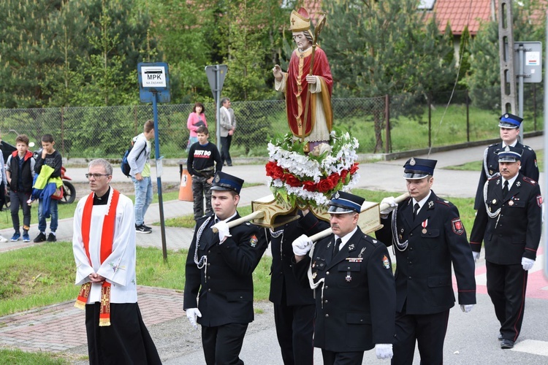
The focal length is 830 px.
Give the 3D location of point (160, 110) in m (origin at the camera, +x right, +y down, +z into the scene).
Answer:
(-3.69, -2.33, 26.78)

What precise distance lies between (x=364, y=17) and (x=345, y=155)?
18.5 metres

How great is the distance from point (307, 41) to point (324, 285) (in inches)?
101

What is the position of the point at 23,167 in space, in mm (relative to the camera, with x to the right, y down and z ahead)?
(-4425, -264, 14555)

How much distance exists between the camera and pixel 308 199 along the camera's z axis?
272 inches

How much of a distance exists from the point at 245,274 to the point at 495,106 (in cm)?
2435

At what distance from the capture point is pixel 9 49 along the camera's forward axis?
29188 millimetres

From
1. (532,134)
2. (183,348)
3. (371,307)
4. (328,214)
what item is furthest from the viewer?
(532,134)

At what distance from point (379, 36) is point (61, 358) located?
61.0 feet

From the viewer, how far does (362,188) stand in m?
18.9

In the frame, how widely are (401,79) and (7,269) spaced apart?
16138 millimetres

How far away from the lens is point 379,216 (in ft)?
22.6

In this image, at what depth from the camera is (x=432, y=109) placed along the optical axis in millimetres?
25734

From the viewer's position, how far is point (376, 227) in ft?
22.3

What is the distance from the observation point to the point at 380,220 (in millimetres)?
7023

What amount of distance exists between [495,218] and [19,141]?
8947 millimetres

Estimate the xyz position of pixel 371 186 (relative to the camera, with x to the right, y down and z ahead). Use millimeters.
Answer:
(2282, 94, 19312)

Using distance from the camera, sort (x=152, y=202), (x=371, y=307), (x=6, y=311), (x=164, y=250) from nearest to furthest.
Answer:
(x=371, y=307)
(x=6, y=311)
(x=164, y=250)
(x=152, y=202)

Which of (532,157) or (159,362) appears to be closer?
(159,362)

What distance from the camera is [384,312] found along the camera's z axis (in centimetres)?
568

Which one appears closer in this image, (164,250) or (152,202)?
(164,250)

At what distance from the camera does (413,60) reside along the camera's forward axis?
82.5ft

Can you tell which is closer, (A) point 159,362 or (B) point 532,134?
(A) point 159,362
